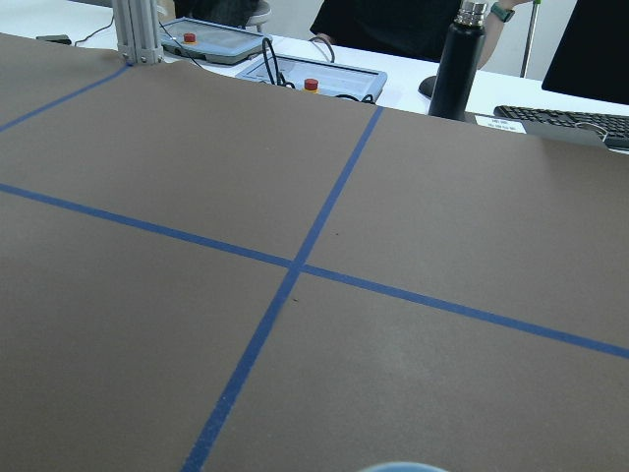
Is the point at <136, 187> at a shallower depth than the point at <563, 445>? Answer in JSON.
=> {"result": false}
Report the depth value at the point at <497, 355>. Use millimetres. Answer in JSON.
=> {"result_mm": 325}
Find the depth of the point at <317, 409>. Use millimetres. Answer in JSON.
=> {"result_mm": 279}
depth of the point at <578, 237>
Use millimetres. Answer in JSON.
=> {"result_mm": 452}
I'm wondering how far the point at <136, 187> is from the point at <497, 355>. Use millimetres. Answer in JSON.
=> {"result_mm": 363}
What's the distance from my viewpoint to the point at <312, 342> (millimetres)? Answer in JSON.
=> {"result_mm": 319}
What is the distance between the camera and the point at <455, 407> (millimetres)? Answer in JSON.
=> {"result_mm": 289}
